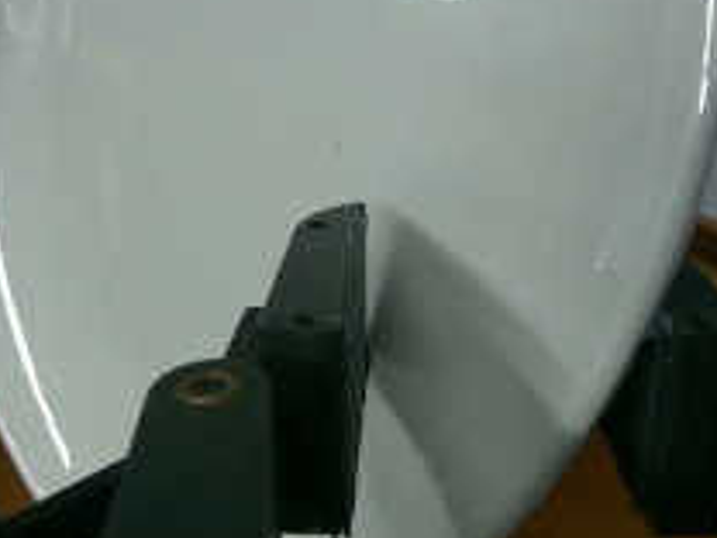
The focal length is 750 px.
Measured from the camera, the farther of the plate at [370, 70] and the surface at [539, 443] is the plate at [370, 70].
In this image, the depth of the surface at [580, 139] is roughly 3.0 inches.
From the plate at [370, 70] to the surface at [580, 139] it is 1.6 inches.
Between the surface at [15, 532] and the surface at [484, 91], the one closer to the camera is the surface at [15, 532].
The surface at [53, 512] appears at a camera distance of 2.6 inches.
